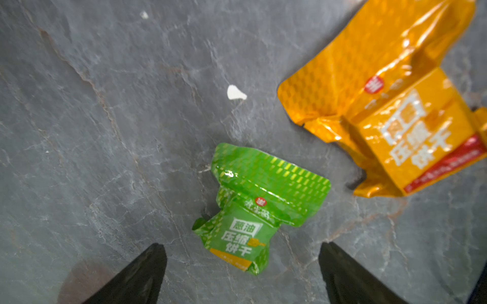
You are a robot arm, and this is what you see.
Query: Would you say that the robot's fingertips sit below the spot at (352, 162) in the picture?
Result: Yes.
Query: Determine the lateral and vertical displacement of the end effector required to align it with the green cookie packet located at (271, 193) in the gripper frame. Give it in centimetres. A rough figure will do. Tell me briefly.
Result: The move is 2 cm right and 3 cm up.
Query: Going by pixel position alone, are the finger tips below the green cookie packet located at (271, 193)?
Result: Yes.
